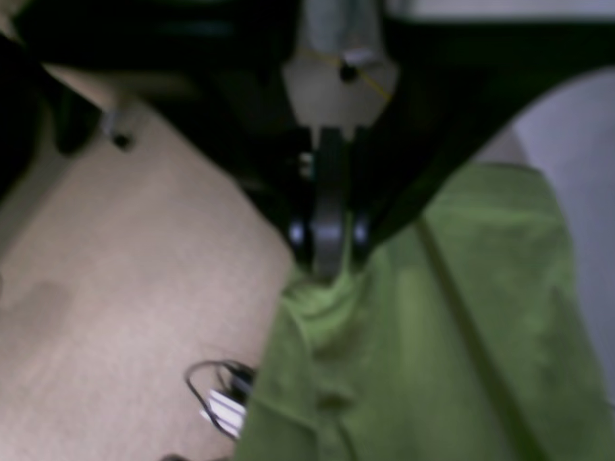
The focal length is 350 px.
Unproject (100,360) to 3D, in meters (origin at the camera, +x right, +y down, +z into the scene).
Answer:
(-0.613, 0.390, 1.160)

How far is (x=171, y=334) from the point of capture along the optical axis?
3.669 feet

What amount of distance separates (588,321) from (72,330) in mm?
1429

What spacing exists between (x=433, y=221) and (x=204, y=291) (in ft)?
3.442

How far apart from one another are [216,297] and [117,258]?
45.8 centimetres

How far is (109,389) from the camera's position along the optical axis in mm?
1103

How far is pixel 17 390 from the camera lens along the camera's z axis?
1209mm

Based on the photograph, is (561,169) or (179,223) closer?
(561,169)

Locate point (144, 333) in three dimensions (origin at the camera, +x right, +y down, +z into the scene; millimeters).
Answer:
(-491, 313, 1151)

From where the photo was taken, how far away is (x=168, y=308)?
1165 mm

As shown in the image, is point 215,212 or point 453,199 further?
point 215,212

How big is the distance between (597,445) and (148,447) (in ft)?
3.612

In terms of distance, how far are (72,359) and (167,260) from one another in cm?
37.8

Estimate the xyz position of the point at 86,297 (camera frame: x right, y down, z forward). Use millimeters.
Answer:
(-738, 224, 1300)

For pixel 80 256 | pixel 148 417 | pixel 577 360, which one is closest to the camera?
pixel 577 360

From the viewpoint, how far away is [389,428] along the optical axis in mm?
161

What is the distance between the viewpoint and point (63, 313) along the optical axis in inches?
51.16

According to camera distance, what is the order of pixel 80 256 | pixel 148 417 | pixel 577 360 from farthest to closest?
pixel 80 256 → pixel 148 417 → pixel 577 360

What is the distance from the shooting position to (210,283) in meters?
1.155

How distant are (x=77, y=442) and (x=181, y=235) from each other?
0.629m

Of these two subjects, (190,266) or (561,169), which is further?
(190,266)

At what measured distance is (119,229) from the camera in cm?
141.8

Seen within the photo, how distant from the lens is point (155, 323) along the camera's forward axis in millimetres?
1155
